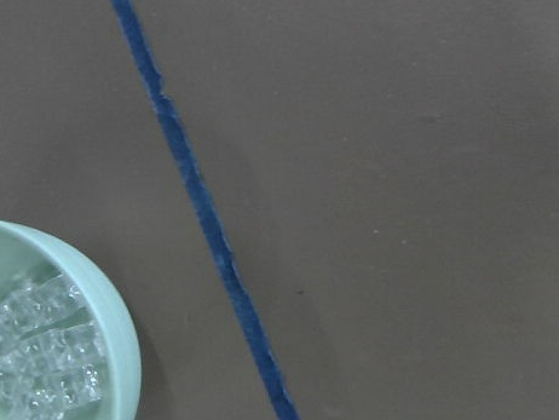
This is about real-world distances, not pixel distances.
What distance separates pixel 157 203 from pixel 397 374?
133 millimetres

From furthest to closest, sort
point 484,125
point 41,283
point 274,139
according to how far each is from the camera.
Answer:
point 41,283, point 274,139, point 484,125

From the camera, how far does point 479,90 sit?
225 mm

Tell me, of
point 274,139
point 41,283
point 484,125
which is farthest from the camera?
point 41,283

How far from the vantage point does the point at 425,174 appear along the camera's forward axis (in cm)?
23.2

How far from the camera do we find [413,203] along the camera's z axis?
0.234 metres

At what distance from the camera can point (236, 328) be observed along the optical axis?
10.09 inches

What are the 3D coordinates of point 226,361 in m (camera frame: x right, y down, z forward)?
(-0.024, 0.070, 0.258)

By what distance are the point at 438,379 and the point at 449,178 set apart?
8.4 centimetres

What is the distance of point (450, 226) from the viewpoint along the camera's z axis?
0.230 meters

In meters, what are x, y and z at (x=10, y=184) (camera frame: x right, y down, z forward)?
(-0.137, -0.013, 0.285)

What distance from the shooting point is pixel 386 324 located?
23.9 centimetres

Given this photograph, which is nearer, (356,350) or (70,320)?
(356,350)

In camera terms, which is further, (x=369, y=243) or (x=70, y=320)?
(x=70, y=320)

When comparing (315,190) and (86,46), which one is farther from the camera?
(86,46)

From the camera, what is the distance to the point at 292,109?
245mm

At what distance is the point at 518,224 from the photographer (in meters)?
0.223

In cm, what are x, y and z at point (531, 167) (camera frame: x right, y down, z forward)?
(10.0, -1.7, 22.1)

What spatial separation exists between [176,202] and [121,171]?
32 millimetres

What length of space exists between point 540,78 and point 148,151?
172mm

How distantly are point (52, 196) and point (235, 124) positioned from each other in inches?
4.00

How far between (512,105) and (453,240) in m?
0.058

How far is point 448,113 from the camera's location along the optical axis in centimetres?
22.8
